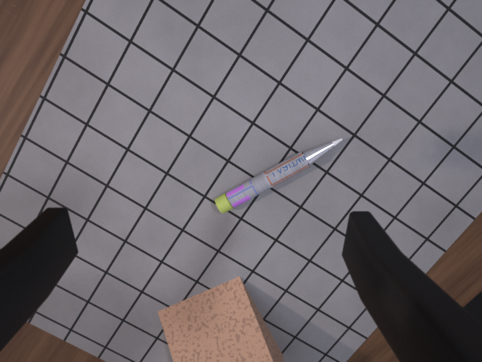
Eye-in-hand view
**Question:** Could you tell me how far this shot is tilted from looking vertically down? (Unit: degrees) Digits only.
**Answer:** 16

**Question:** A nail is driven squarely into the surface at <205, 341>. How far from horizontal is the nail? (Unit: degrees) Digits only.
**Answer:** 60

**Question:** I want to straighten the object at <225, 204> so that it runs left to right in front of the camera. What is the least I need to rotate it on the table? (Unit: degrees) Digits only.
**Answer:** 30

